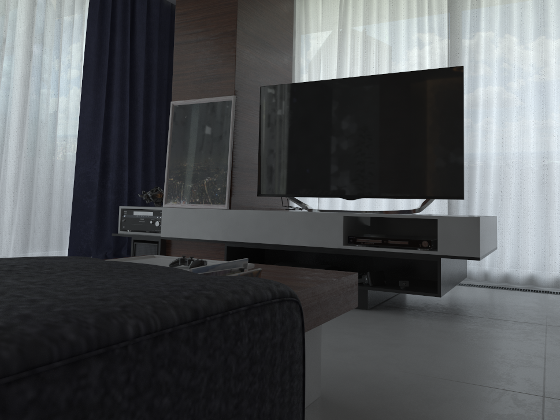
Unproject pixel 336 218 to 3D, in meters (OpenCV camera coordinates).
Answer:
(0.30, 0.04, 2.75)

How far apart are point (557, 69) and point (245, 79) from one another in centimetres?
227

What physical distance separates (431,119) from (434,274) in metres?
0.89

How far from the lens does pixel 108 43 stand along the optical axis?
430 centimetres

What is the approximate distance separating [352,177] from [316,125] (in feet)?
1.28

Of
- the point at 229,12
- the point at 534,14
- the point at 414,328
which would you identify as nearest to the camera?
the point at 414,328

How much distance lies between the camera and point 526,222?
3710 millimetres

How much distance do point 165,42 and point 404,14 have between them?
2.34 meters

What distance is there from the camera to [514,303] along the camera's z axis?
3.04 m

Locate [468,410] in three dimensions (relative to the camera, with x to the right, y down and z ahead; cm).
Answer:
(50, 53, 142)

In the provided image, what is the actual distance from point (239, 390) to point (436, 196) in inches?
104

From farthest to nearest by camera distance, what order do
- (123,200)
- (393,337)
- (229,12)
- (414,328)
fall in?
1. (123,200)
2. (229,12)
3. (414,328)
4. (393,337)

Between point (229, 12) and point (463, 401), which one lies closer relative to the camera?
point (463, 401)

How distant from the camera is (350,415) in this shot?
1.37 metres

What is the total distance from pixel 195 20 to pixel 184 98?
1.71 ft

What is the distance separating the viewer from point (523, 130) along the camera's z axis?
3693 millimetres

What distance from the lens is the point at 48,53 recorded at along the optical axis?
387 centimetres

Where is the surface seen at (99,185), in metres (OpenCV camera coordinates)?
(-1.56, -0.22, 4.40)

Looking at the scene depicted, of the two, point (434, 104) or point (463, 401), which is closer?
point (463, 401)

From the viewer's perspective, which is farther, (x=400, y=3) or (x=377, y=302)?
(x=400, y=3)

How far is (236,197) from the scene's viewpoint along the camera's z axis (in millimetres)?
3174

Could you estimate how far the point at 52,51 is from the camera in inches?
152

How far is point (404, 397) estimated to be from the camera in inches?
59.2
